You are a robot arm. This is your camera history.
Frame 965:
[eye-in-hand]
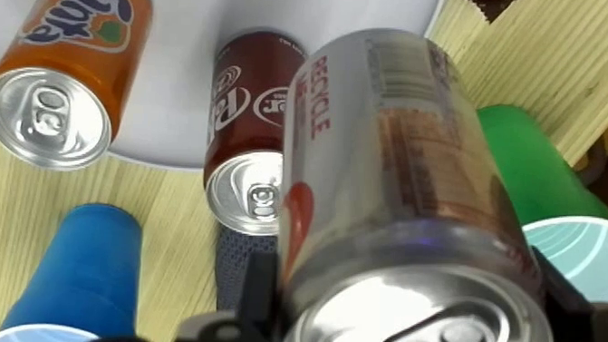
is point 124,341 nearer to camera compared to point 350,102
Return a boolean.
True
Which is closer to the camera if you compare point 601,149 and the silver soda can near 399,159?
silver soda can near 399,159
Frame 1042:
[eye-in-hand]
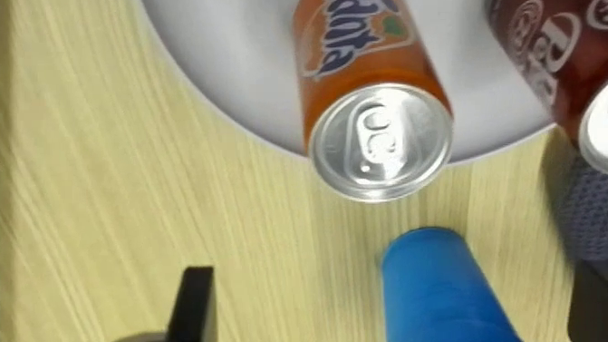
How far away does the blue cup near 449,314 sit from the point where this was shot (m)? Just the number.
0.349
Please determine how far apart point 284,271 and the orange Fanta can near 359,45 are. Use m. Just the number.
0.213
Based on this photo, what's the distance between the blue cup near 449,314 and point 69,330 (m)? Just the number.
0.265
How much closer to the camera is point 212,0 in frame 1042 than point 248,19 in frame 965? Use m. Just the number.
0.048
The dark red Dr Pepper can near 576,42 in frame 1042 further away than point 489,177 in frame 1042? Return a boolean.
False
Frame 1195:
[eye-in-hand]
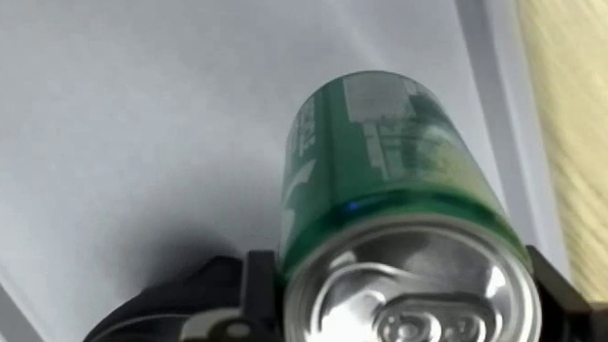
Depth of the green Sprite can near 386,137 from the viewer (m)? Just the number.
0.162
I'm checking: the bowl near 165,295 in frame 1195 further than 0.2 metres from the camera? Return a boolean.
True
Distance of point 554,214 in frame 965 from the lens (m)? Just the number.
0.317
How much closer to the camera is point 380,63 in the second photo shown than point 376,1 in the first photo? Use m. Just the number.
0.119
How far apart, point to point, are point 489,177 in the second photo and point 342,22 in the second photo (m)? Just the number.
0.170
